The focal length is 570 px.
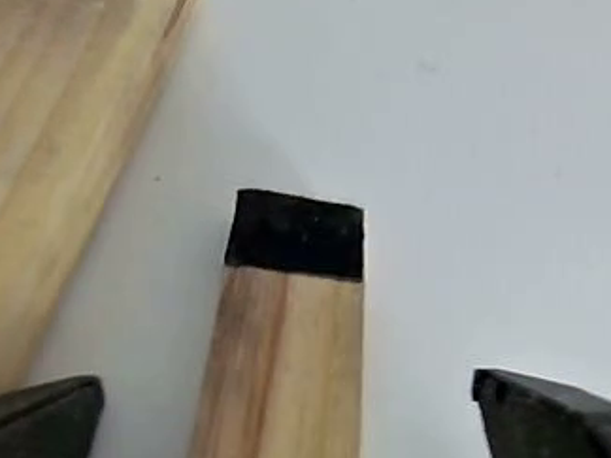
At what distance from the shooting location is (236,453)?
0.086 m

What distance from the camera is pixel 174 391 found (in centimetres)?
10.7

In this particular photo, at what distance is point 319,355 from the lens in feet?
0.323

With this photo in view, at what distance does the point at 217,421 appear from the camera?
9.0 centimetres

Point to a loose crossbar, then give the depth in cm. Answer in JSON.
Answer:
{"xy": [289, 298], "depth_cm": 10.5}

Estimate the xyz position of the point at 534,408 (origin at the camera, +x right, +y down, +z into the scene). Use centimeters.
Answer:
(3.3, 2.5, 7.9)

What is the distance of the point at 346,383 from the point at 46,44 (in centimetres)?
9.7

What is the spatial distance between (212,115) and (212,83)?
0.040 feet

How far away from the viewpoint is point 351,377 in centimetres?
9.6

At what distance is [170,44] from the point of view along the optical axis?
0.528 ft

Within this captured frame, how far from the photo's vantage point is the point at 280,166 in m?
0.146

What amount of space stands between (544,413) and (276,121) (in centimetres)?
10.4

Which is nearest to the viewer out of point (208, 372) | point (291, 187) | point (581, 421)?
point (581, 421)

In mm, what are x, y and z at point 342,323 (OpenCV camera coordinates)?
(7, 17, 103)

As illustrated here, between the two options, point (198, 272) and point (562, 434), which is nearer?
point (562, 434)

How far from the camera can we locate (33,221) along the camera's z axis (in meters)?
0.103

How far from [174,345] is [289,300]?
0.027 meters

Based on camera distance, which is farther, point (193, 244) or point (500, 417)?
point (193, 244)
